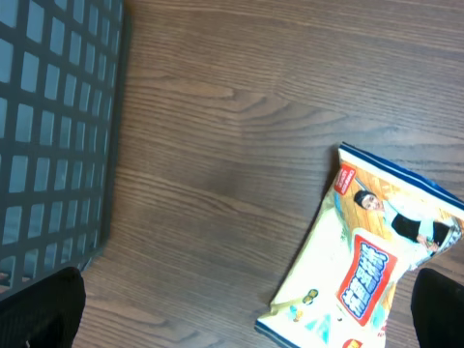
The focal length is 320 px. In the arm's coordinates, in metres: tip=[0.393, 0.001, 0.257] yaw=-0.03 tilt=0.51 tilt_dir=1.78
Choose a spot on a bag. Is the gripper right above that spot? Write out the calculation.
Bag: at (391, 220)
Going straight down, the gripper lands at: (272, 214)
Offset right in the image ~ 0.109 m
Offset up in the image ~ 0.000 m
Image right, in the arm's axes = (cos(yaw), sin(yaw)) = (cos(-0.03), sin(-0.03)) = (1.000, -0.030)
Image up, in the arm's axes = (-sin(yaw), cos(yaw)) = (0.030, 1.000)
Move = offset right * image right + offset up * image up = 0.109 * (1.000, -0.030) + 0.000 * (0.030, 1.000) = (0.109, -0.003) m
Target = tip + move = (0.393, 0.001) + (0.109, -0.003) = (0.502, -0.002) m
Distance to move = sqrt(0.109**2 + (-0.003)**2) = 0.109 m
Lined up (within 0.02 m)? 0.109 >= 0.02, so no
